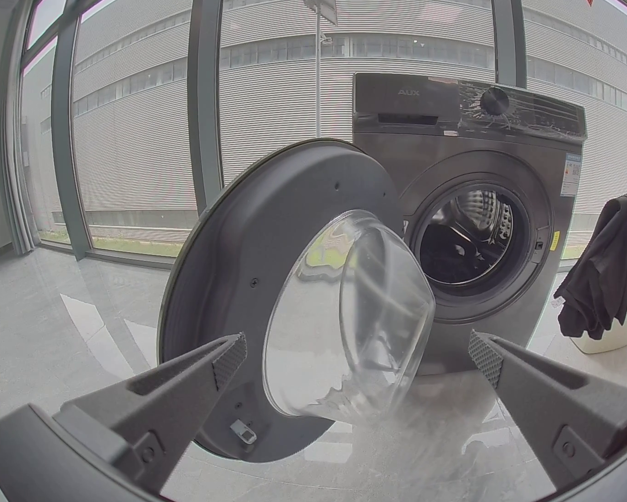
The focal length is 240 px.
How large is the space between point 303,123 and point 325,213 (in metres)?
0.965

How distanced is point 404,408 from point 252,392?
600 mm

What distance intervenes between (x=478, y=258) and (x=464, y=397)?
441mm

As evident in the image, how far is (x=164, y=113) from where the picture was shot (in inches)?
41.49

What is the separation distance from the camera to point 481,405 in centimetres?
54.3

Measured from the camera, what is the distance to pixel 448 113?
36.3cm

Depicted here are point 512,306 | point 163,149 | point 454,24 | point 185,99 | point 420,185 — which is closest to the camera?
point 420,185

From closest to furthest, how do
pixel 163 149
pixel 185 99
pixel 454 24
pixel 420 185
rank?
pixel 420 185 < pixel 454 24 < pixel 185 99 < pixel 163 149

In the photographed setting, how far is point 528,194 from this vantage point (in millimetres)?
405

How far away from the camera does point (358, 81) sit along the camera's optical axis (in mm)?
382

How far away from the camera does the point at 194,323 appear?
0.570 feet

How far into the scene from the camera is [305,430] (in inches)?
12.07

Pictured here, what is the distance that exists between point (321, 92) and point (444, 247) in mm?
862

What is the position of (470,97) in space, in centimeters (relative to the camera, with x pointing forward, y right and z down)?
(34.4, 30.6, -30.0)

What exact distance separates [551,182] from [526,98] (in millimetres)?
211

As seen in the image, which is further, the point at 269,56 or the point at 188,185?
the point at 188,185

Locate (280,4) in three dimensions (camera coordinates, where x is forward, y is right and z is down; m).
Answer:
(0.795, -0.216, -1.174)

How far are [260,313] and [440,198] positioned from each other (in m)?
0.431

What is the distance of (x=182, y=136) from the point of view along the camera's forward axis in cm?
108.6

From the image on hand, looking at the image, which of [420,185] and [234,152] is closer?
[420,185]

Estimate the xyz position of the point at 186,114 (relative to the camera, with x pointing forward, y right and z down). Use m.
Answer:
(1.029, -0.666, -0.657)

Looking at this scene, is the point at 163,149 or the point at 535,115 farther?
the point at 163,149

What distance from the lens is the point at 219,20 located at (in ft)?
2.830
